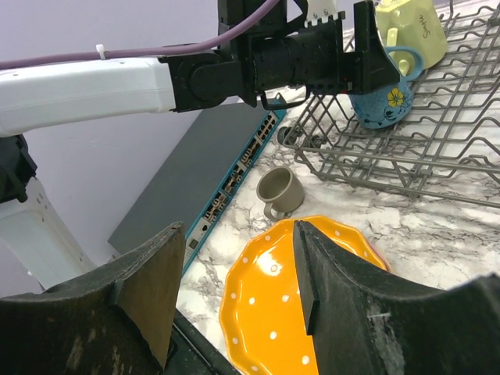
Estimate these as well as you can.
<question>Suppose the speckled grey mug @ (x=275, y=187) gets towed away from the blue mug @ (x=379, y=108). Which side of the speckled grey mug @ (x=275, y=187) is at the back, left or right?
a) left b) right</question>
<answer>b</answer>
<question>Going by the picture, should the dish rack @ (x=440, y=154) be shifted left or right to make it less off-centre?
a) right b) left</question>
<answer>b</answer>
